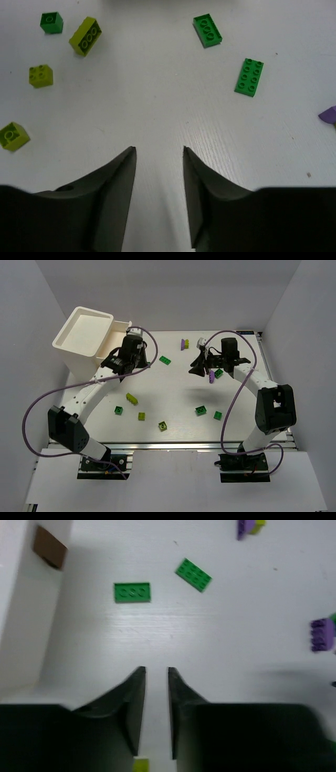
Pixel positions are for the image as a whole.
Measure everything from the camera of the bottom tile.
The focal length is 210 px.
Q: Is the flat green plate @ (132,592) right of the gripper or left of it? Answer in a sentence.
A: Relative to the end effector, the flat green plate @ (132,592) falls on the left.
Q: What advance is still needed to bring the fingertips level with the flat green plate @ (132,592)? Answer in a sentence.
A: Moving straight along its axis, the tool tip reaches the level of the flat green plate @ (132,592) after 226 millimeters.
